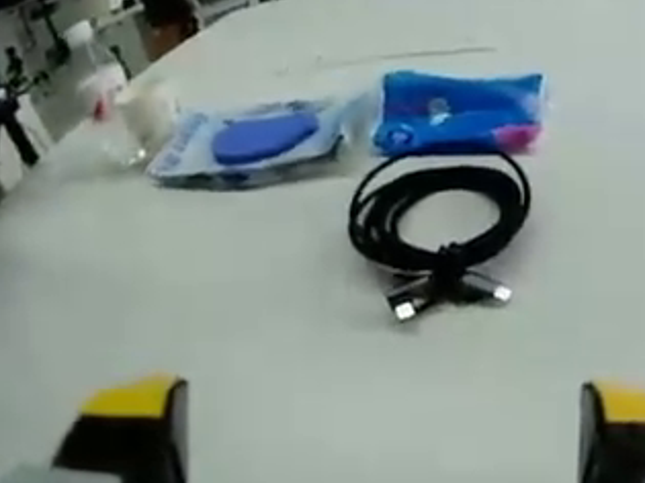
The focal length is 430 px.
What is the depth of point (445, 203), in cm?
27.4
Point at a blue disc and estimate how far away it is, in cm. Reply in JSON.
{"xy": [259, 140], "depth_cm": 37.6}
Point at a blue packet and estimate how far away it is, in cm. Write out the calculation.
Pixel: (431, 111)
Opposite edges: (381, 113), (539, 113)
Size in the image = 539 − 381 = 158 px
Actual size ≈ 12.8 cm
Distance = focal length × actual size ÷ size in the image = 430 × 12.8 ÷ 158 = 34.8 cm
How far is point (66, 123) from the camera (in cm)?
351.6
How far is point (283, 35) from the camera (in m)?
0.721
